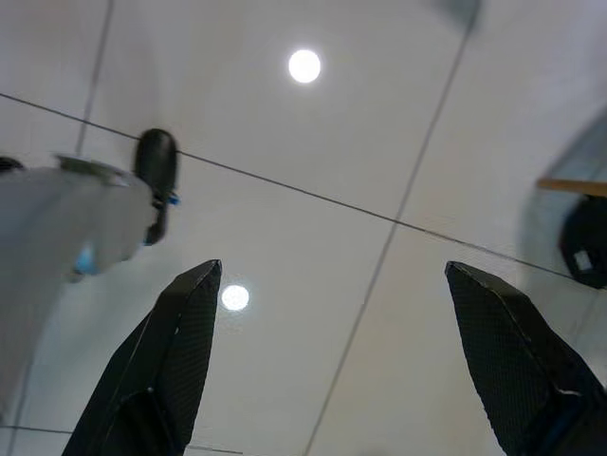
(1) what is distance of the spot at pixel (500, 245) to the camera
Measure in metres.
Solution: about 0.875 metres
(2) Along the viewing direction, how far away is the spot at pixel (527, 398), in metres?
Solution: about 0.073 metres
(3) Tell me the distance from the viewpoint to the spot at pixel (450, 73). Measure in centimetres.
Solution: about 74.8 centimetres
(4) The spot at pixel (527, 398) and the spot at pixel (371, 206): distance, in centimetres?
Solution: about 69.4 centimetres
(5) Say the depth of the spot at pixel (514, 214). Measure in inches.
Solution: about 34.5 inches
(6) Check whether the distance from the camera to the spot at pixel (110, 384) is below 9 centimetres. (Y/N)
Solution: Y
